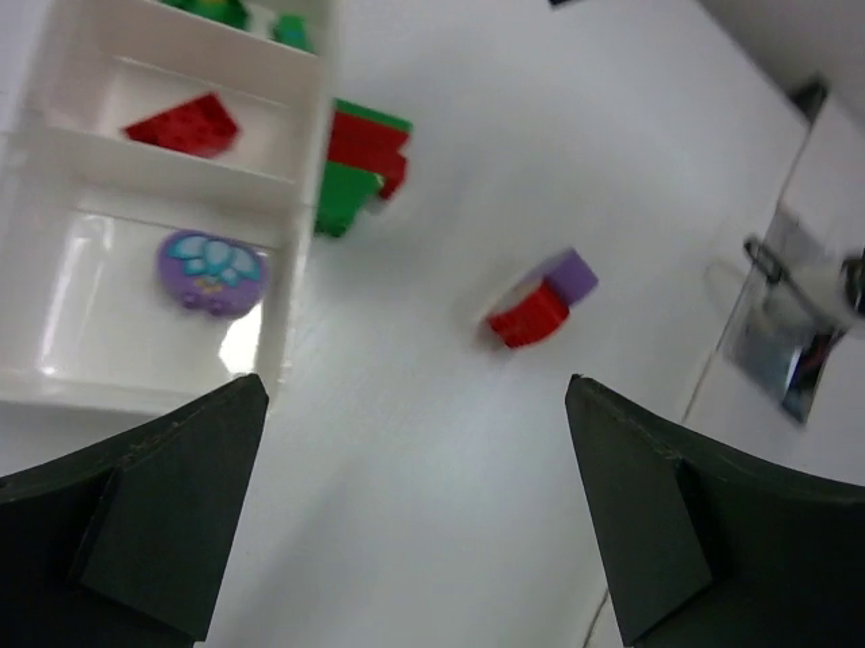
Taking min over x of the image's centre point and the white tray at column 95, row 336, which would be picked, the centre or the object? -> The object
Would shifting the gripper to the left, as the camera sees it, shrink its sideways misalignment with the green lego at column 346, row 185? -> Yes
